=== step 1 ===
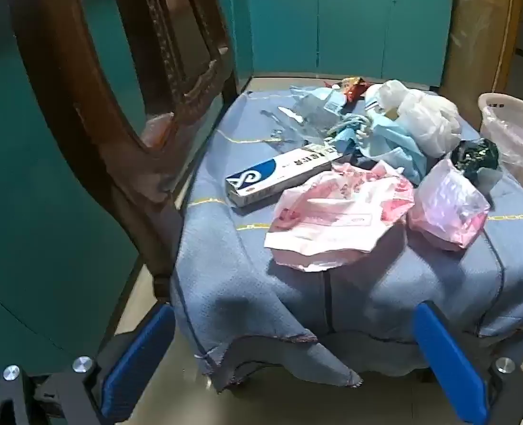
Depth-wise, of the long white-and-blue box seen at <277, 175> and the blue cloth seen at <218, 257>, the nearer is the blue cloth.
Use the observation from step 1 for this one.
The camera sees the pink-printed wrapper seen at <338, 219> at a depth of 20.4 centimetres.
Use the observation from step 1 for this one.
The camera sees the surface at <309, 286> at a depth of 21.5 centimetres.
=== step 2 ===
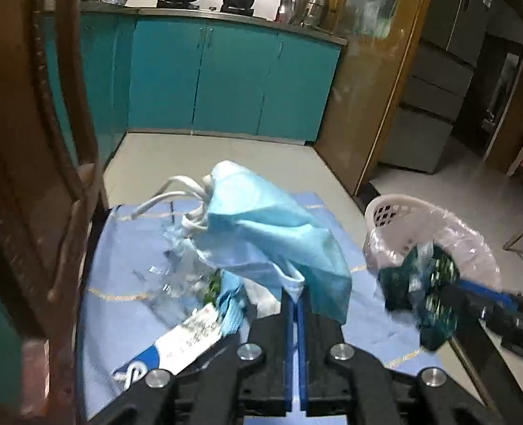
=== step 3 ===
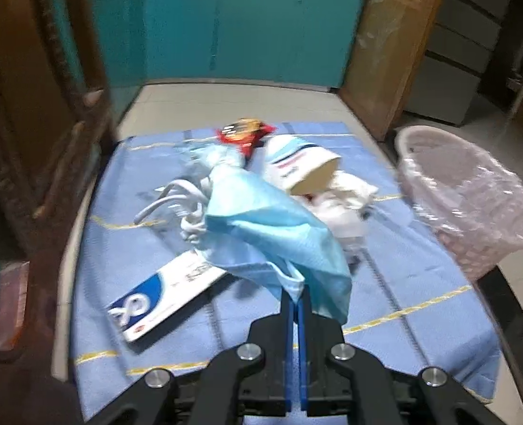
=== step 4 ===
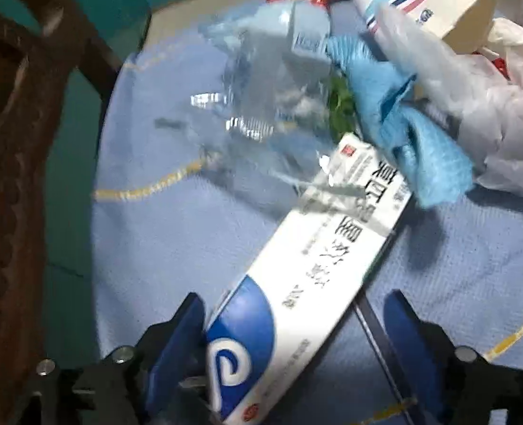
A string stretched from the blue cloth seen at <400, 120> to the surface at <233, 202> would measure 8.5 centimetres.
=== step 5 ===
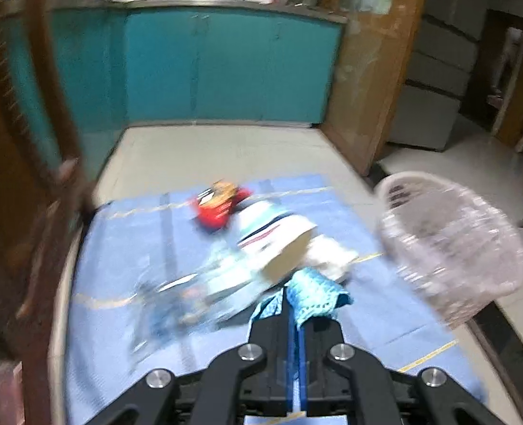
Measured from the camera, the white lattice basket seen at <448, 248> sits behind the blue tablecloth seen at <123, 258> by 15.0 centimetres.
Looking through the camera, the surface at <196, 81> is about 157.0 centimetres away.
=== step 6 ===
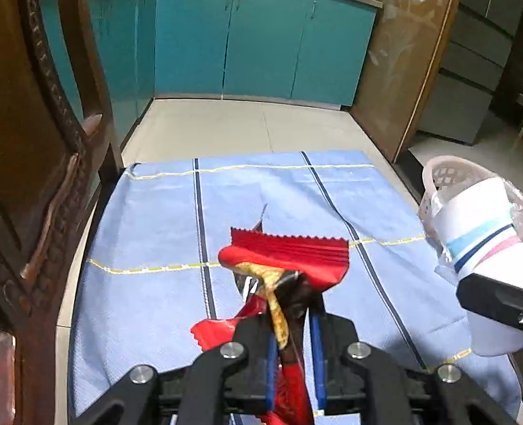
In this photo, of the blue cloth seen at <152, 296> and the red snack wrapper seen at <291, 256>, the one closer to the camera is the red snack wrapper.
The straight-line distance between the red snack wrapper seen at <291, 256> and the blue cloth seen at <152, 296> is 19.7 centimetres.
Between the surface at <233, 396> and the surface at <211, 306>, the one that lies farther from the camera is the surface at <211, 306>.
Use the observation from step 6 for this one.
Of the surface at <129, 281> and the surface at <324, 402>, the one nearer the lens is the surface at <324, 402>.
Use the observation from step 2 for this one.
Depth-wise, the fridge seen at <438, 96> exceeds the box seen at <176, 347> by 144.6 centimetres.
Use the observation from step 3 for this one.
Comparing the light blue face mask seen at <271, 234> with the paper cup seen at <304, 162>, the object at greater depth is the paper cup.
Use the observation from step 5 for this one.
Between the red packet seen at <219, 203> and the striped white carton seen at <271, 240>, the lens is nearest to the striped white carton.
